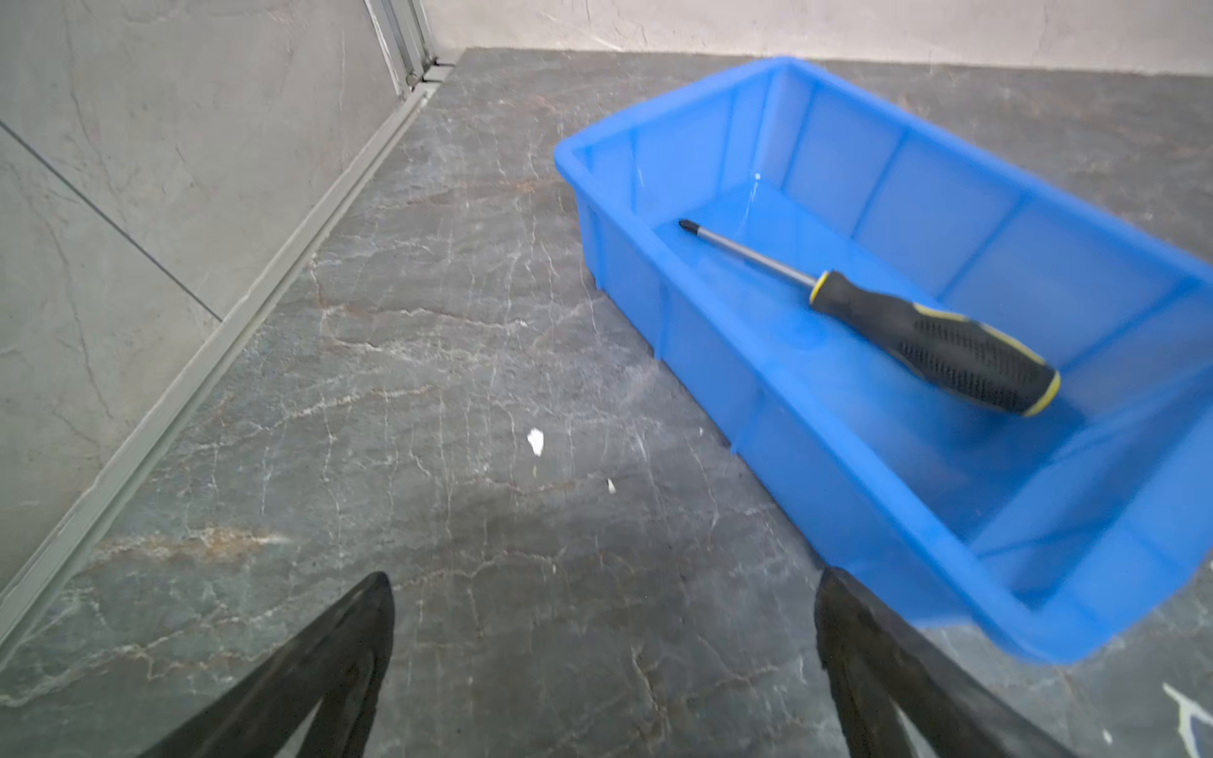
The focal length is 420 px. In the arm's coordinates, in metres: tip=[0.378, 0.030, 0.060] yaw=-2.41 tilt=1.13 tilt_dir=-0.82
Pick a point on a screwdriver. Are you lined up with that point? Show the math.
Screwdriver: at (958, 354)
Spot straight below the gripper: (610, 636)
Offset right in the picture ≈ 0.129 m
Offset up in the picture ≈ 0.078 m
Picture right, in the arm's axes = (cos(yaw), sin(yaw)) = (cos(-2.41), sin(-2.41)) = (-0.744, -0.668)
Picture up, in the arm's axes = (-sin(yaw), cos(yaw)) = (0.668, -0.744)
Move = offset right * picture right + offset up * picture up = 0.129 * (-0.744, -0.668) + 0.078 * (0.668, -0.744) = (-0.044, -0.144) m
Target = tip + move = (0.378, 0.030) + (-0.044, -0.144) = (0.334, -0.114) m
Length of the move = sqrt((-0.044)^2 + (-0.144)^2) = 0.151 m
Lined up (within 0.02 m)? 0.151 >= 0.02, so no
